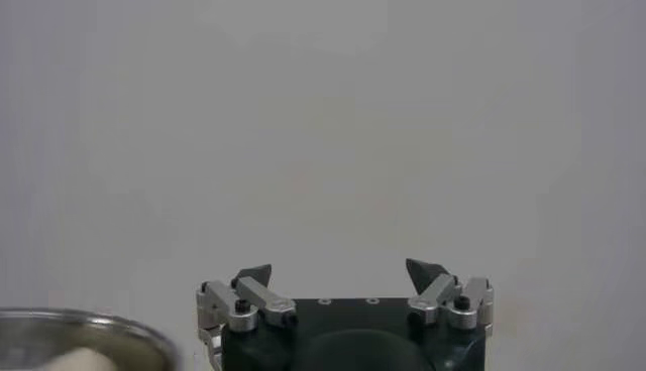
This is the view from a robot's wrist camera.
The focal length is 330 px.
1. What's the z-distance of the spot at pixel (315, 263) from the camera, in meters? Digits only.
0.460
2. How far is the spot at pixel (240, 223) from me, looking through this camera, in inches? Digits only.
17.4
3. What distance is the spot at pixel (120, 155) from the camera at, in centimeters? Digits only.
41.9
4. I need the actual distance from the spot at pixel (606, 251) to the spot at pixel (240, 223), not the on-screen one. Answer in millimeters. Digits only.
560
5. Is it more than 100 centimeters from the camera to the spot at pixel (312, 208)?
No.
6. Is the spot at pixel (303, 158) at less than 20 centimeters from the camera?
No.
